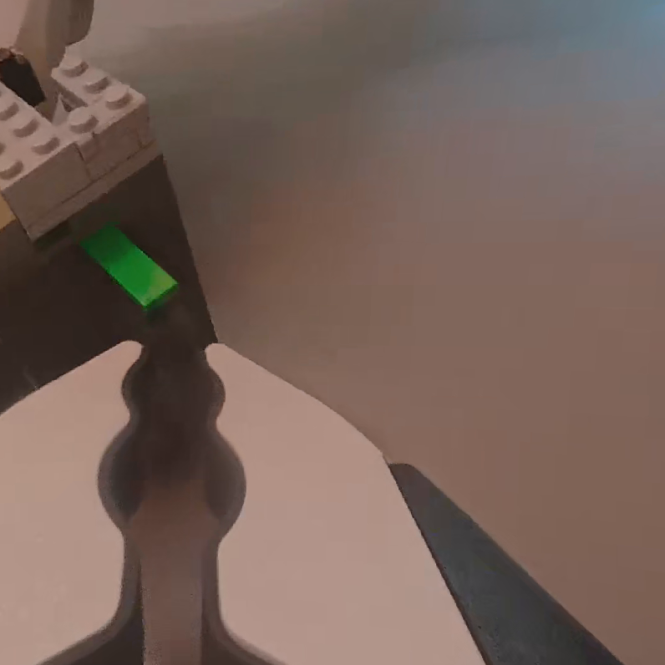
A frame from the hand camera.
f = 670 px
<question>Which one is farther, camera-wise: the grey table at (x=508, y=205) or the green plate at (x=128, y=268)? Format: JSON</question>
<answer>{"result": "grey table"}</answer>
<question>Which one is farther, camera-wise: point (x=257, y=282) or point (x=455, y=133)? Format: JSON</question>
<answer>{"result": "point (x=455, y=133)"}</answer>
<question>Which one is farther, camera-wise: point (x=219, y=458) or point (x=453, y=287)? Format: JSON</question>
<answer>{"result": "point (x=453, y=287)"}</answer>
